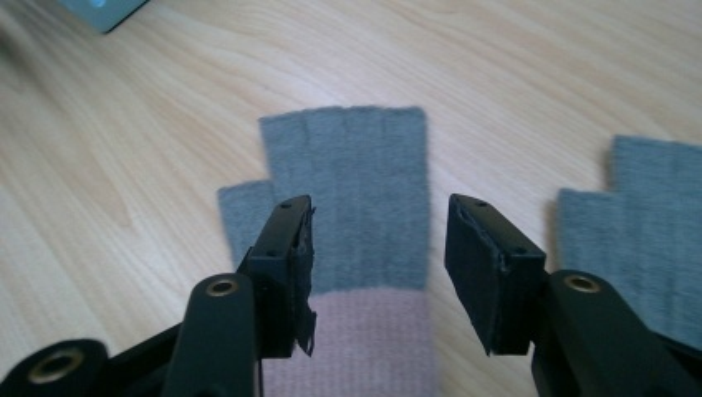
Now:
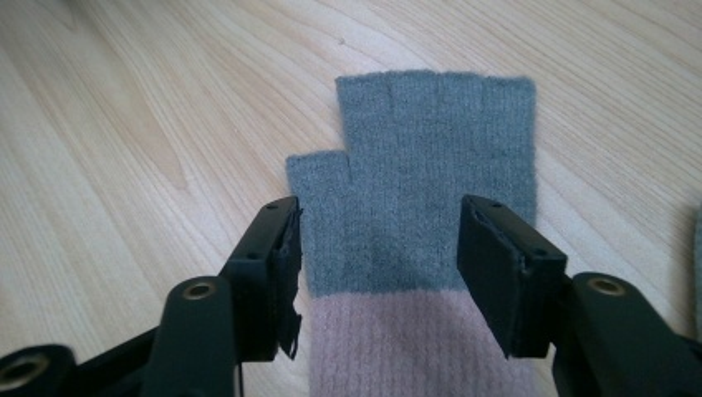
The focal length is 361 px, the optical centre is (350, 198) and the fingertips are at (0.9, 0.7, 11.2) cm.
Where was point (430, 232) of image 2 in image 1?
[341, 241]
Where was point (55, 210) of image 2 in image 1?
[2, 258]
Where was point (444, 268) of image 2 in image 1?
[354, 271]
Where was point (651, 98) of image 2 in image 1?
[518, 117]
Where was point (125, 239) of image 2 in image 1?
[71, 277]
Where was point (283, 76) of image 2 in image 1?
[216, 120]
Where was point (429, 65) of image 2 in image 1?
[340, 102]
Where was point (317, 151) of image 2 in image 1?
[245, 182]
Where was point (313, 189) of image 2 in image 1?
[241, 215]
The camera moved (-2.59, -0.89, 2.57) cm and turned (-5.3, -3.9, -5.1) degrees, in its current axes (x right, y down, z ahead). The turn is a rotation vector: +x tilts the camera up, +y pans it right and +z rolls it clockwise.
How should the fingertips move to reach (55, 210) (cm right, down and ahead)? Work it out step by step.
Match in image 1: (2, 258)
Lens distortion: small
With the camera's turn undone = (2, 258) rotated by (5.3, 3.9, 5.1) degrees = (46, 194)
Shift in y = 194 - 210 = -16 px
Pixels from centre = 194 - 198 = -4 px
Depth = (focal length * move down - pixels from centre * move ahead) / shift = (361 * (-0.89) - (-4) * 2.57) / (-16) = (-321.29 - (-10.28)) / (-16) = -311.01 / (-16) = 19.4 cm
Right of the camera ~ -16.0 cm
Down from the camera ~ 0.7 cm
From the fingertips = (right, down, depth) - fingertips = (-16.0, 0.7, 19.4) - (0.9, 0.7, 11.2) = (-16.9, 0.0, 8.2) cm
Would closing now pinch that exact spot? no
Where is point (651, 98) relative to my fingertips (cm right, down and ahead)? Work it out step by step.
Match in image 1: (518, 117)
Lens distortion: small
With the camera's turn undone = (518, 117) rotated by (5.3, 3.9, 5.1) degrees = (562, 95)
Shift in x = 562 - 651 = -89 px
Pixels from centre = 562 - 350 = 212 px
Depth = (focal length * move right - pixels from centre * move ahead) / shift = (361 * (-2.59) - 212 * 2.57) / (-89) = (-934.99 - 544.84) / (-89) = -1479.83 / (-89) = 16.6 cm
Right of the camera ~ 14.0 cm
Down from the camera ~ -4.6 cm
From the fingertips = (right, down, depth) - fingertips = (14.0, -4.6, 16.6) - (0.9, 0.7, 11.2) = (13.1, -5.3, 5.4) cm
Would closing now pinch that exact spot? no
